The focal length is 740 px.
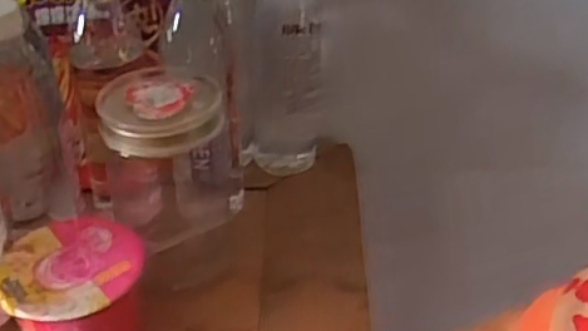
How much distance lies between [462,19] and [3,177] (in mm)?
453

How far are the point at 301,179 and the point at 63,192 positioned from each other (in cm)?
21.6

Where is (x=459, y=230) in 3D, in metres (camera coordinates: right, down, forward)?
(0.187, 0.073, 0.844)

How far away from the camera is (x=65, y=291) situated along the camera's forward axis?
480 millimetres

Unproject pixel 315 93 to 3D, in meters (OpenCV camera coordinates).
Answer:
(0.020, -0.067, 0.688)

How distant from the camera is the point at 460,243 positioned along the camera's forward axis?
0.855 m

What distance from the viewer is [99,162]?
0.643 meters

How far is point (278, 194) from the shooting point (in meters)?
0.671

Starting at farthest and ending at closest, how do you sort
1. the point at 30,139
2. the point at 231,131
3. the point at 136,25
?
the point at 231,131
the point at 136,25
the point at 30,139

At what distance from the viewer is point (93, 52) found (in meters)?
0.581

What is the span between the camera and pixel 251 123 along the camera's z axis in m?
0.705

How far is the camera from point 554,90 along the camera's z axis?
799 mm

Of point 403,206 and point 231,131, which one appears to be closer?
point 231,131

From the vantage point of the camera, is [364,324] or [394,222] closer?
[364,324]

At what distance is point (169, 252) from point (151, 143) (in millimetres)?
129

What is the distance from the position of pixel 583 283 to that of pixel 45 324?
31.6 cm

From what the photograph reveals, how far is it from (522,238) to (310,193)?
1.059 feet

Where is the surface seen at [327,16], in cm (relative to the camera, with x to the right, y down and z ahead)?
(3.0, -13.2, 65.7)

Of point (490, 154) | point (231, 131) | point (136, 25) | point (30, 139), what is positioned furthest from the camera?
point (490, 154)

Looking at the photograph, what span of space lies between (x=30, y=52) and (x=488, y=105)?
19.40 inches

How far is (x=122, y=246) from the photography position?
1.671 feet

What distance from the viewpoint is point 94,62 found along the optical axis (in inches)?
23.09
